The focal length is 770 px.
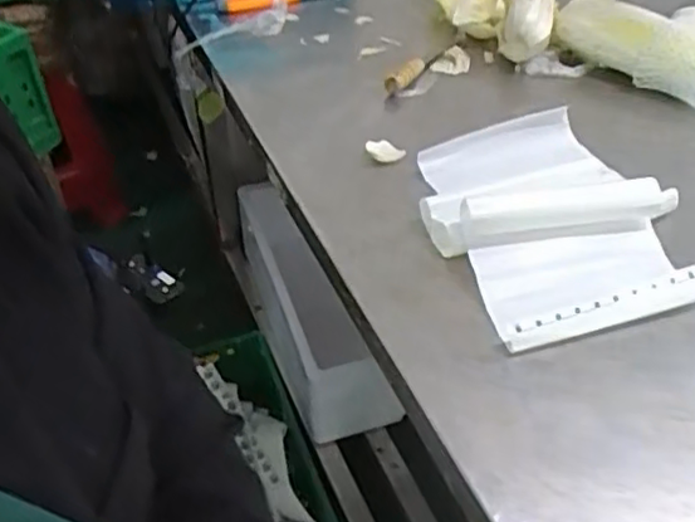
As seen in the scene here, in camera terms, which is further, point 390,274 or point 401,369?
point 390,274

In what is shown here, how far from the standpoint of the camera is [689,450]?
641 millimetres

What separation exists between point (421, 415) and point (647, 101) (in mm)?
590

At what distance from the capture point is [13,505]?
222mm

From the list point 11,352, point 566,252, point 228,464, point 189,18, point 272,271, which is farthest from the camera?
point 272,271

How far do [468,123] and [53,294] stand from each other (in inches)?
30.25

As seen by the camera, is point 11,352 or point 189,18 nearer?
point 11,352

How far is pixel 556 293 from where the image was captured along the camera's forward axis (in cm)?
75.6

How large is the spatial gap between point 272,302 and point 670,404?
1.047 meters

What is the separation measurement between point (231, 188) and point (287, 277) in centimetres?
33.1

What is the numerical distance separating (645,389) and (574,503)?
0.140 meters

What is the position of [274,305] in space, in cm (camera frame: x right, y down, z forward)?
(-15.1, 9.1, 160.5)

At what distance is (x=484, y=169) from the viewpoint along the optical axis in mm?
935

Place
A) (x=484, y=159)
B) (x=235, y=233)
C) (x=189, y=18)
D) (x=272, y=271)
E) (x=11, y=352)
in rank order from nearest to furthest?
1. (x=11, y=352)
2. (x=484, y=159)
3. (x=189, y=18)
4. (x=272, y=271)
5. (x=235, y=233)

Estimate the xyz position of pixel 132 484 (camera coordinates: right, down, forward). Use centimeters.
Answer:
(-7.9, 8.2, 28.6)

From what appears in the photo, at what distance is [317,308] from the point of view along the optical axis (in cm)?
144.3

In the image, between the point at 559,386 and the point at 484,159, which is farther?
the point at 484,159

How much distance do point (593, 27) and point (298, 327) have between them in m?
0.747

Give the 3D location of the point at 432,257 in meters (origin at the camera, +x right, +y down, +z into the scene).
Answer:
(0.093, -0.004, 0.841)

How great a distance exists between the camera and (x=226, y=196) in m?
1.809

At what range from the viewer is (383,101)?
111.8cm

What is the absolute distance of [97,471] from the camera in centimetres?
26.1

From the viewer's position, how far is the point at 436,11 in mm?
1310
